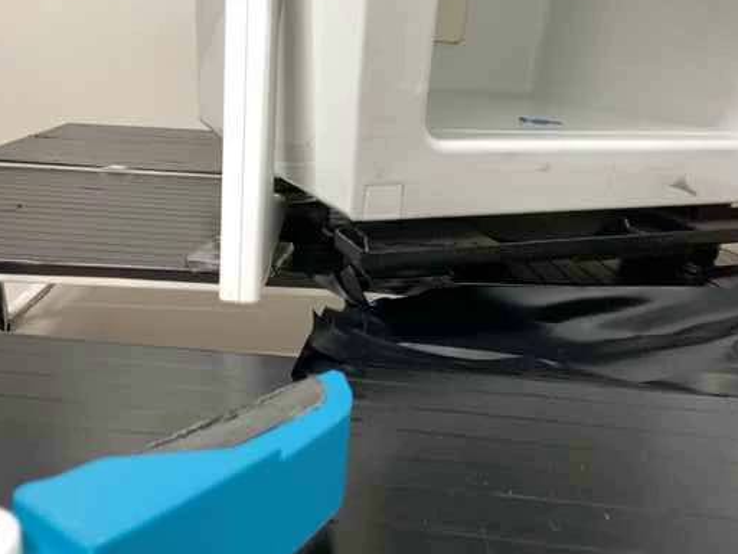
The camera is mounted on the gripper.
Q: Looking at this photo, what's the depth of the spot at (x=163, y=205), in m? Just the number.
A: 0.481
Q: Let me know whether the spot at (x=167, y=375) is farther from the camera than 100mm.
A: Yes.
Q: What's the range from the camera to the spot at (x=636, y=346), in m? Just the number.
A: 0.309
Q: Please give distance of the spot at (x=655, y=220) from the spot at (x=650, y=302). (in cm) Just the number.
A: 5.1
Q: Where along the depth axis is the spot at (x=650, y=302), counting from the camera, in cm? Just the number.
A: 32.3
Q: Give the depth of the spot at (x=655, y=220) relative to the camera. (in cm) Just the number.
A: 35.0
